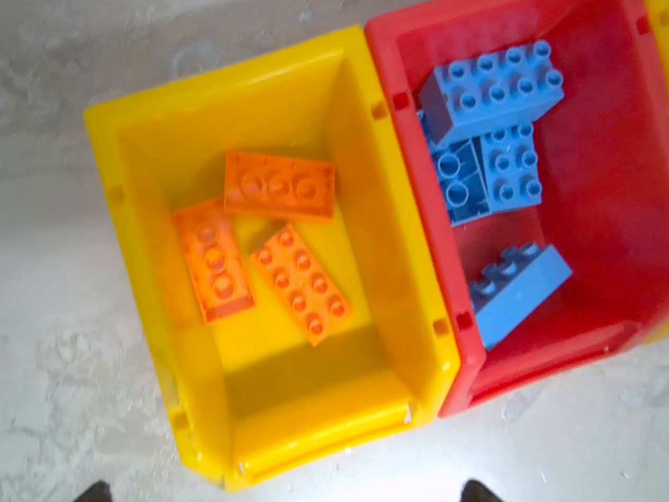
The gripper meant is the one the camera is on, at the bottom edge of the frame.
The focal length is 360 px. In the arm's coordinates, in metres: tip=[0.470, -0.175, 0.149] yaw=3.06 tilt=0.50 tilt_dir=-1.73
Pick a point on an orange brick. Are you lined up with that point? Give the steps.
Orange brick: at (306, 291)
Spot straight below the gripper: (272, 386)
Offset right in the image: about 0.020 m
Offset up in the image: about 0.054 m
Image right, in the arm's axes = (cos(yaw), sin(yaw)) = (cos(3.06), sin(3.06)) = (-0.997, 0.082)
Image up, in the arm's axes = (-sin(yaw), cos(yaw)) = (-0.082, -0.997)
Move = offset right * image right + offset up * image up = 0.020 * (-0.997, 0.082) + 0.054 * (-0.082, -0.997) = (-0.024, -0.052) m
Target = tip + move = (0.470, -0.175) + (-0.024, -0.052) = (0.446, -0.227) m
Distance to move = sqrt((-0.024)^2 + (-0.052)^2) = 0.057 m
Lined up (within 0.02 m)? 0.057 >= 0.02, so no
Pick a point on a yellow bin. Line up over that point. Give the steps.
Yellow bin: at (271, 401)
Spot straight below the gripper: (272, 386)
Offset right in the image: about -0.001 m
Offset up in the image: about -0.009 m
Image right, in the arm's axes = (cos(yaw), sin(yaw)) = (cos(3.06), sin(3.06)) = (-0.997, 0.082)
Image up, in the arm's axes = (-sin(yaw), cos(yaw)) = (-0.082, -0.997)
Move = offset right * image right + offset up * image up = -0.001 * (-0.997, 0.082) + (-0.009) * (-0.082, -0.997) = (0.002, 0.009) m
Target = tip + move = (0.470, -0.175) + (0.002, 0.009) = (0.472, -0.166) m
Distance to move = sqrt(0.002^2 + 0.009^2) = 0.009 m
Lined up before moving (within 0.02 m)? 0.009 < 0.02, so yes
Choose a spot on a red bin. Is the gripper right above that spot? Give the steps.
Red bin: at (621, 216)
Spot straight below the gripper: (272, 386)
Offset right in the image: about 0.173 m
Offset up in the image: about 0.087 m
Image right, in the arm's axes = (cos(yaw), sin(yaw)) = (cos(3.06), sin(3.06)) = (-0.997, 0.082)
Image up, in the arm's axes = (-sin(yaw), cos(yaw)) = (-0.082, -0.997)
Move = offset right * image right + offset up * image up = 0.173 * (-0.997, 0.082) + 0.087 * (-0.082, -0.997) = (-0.180, -0.073) m
Target = tip + move = (0.470, -0.175) + (-0.180, -0.073) = (0.290, -0.248) m
Distance to move = sqrt((-0.180)^2 + (-0.073)^2) = 0.194 m
Lined up (within 0.02 m)? 0.194 >= 0.02, so no
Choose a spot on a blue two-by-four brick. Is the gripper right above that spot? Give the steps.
Blue two-by-four brick: at (533, 271)
Spot straight below the gripper: (272, 386)
Offset right in the image: about 0.142 m
Offset up in the image: about 0.063 m
Image right, in the arm's axes = (cos(yaw), sin(yaw)) = (cos(3.06), sin(3.06)) = (-0.997, 0.082)
Image up, in the arm's axes = (-sin(yaw), cos(yaw)) = (-0.082, -0.997)
Move = offset right * image right + offset up * image up = 0.142 * (-0.997, 0.082) + 0.063 * (-0.082, -0.997) = (-0.147, -0.051) m
Target = tip + move = (0.470, -0.175) + (-0.147, -0.051) = (0.323, -0.226) m
Distance to move = sqrt((-0.147)^2 + (-0.051)^2) = 0.156 m
Lined up (within 0.02 m)? 0.156 >= 0.02, so no
